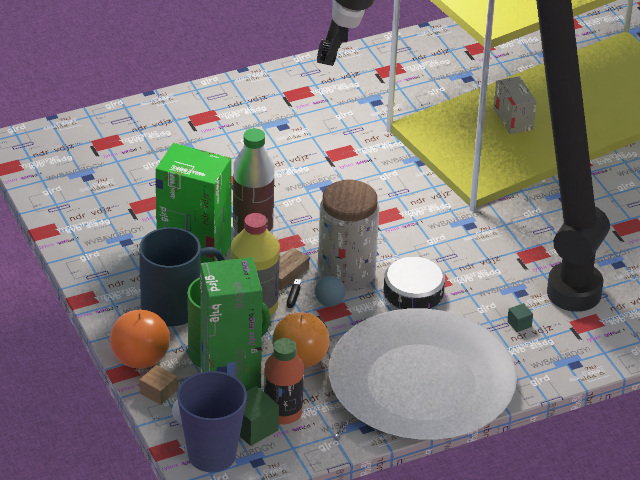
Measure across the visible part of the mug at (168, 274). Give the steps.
True span ≈ 12.1 cm
Endpoints: (147, 310), (192, 234)
Apparent span = √((192 - 147)² + (310 - 234)²) = 88 px
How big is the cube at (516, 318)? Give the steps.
True span ≈ 3.5 cm
Endpoints: (508, 321), (532, 313)
Apparent span = √((532 - 508)² + (321 - 313)²) = 25 px
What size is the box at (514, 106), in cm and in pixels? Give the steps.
True span ≈ 8.4 cm
Endpoints: (509, 78), (520, 131)
Apparent span = √((520 - 509)² + (131 - 78)²) = 54 px
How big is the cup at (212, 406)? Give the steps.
True span ≈ 13.0 cm
Endpoints: (212, 371), (212, 471)
Apparent span = 471 - 371 = 100 px
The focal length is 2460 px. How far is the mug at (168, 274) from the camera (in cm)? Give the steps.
Distance from the camera = focal length · true span / apparent span = 2460 · 12.1 / 88 = 338.2 cm
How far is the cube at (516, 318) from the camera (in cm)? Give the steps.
Distance from the camera = focal length · true span / apparent span = 2460 · 3.5 / 25 = 344.4 cm
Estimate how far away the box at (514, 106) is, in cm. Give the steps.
Distance from the camera = focal length · true span / apparent span = 2460 · 8.4 / 54 = 382.7 cm
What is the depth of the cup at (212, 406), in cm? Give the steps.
Distance from the camera = focal length · true span / apparent span = 2460 · 13.0 / 100 = 319.8 cm
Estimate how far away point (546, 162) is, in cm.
366.8
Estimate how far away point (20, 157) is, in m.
3.666
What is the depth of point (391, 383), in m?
3.319
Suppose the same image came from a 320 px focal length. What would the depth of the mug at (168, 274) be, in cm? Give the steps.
Distance from the camera = focal length · true span / apparent span = 320 · 12.1 / 88 = 44.0 cm
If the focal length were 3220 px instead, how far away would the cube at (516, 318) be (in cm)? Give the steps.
Distance from the camera = focal length · true span / apparent span = 3220 · 3.5 / 25 = 450.8 cm
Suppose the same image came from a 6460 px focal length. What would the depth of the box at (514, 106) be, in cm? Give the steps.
Distance from the camera = focal length · true span / apparent span = 6460 · 8.4 / 54 = 1004.9 cm
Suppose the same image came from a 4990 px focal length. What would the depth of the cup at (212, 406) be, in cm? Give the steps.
Distance from the camera = focal length · true span / apparent span = 4990 · 13.0 / 100 = 648.7 cm
